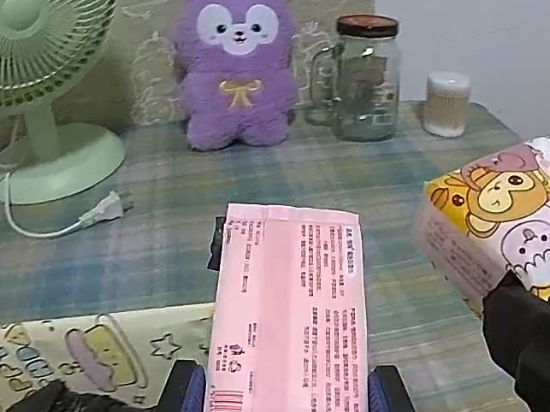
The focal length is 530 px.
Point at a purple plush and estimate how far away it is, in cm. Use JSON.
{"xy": [236, 58], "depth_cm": 56.1}
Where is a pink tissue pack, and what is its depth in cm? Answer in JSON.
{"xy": [286, 370], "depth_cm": 12.3}
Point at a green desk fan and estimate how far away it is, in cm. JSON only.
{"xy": [14, 45], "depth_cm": 39.5}
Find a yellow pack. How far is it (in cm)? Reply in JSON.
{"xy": [539, 250], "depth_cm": 11.1}
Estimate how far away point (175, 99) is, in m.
0.68
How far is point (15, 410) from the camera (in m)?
0.23
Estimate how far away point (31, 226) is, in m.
0.49
